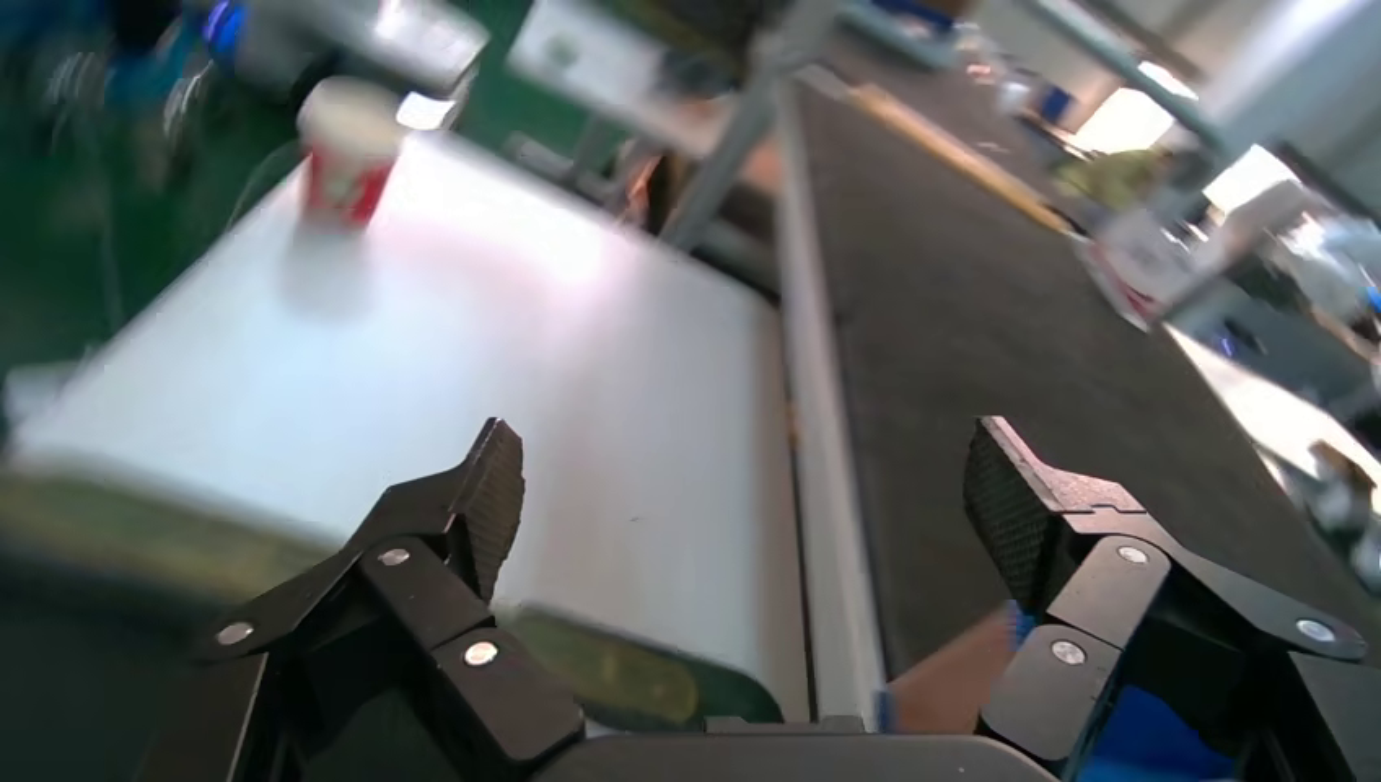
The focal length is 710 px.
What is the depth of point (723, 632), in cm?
57.1
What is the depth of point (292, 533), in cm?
41.4
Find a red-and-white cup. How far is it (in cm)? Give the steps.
Location: (346, 157)
Edge pixels: (307, 154), (399, 149)
Apparent size = √((399 − 307)² + (154 − 149)²) = 92 px
True size ≈ 7.6 cm
Distance from the camera = focal length × true size ÷ apparent size = 710 × 7.6 ÷ 92 = 58.7 cm
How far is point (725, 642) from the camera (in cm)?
56.6
